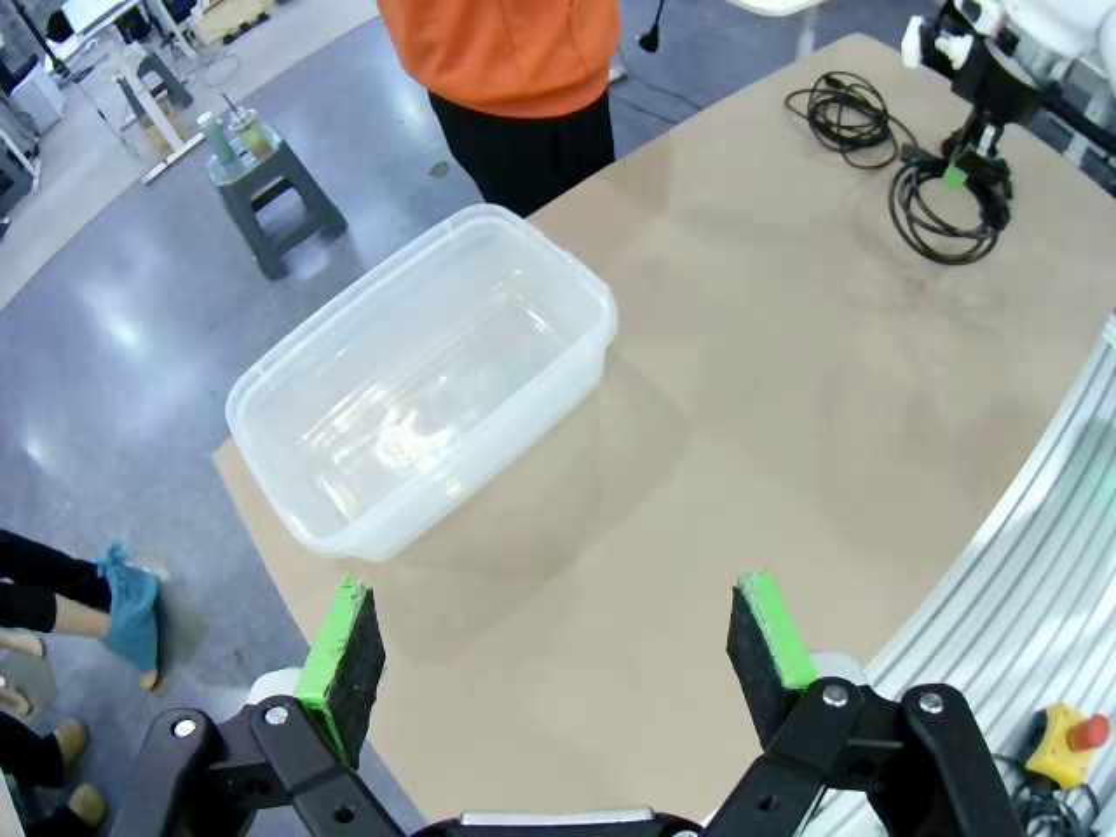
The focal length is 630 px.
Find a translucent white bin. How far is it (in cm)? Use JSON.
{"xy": [431, 374], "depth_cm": 64.0}
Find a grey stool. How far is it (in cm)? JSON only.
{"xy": [250, 183], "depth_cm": 167.2}
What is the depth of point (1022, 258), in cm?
62.0
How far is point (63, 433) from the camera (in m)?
1.862
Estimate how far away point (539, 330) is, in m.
0.645
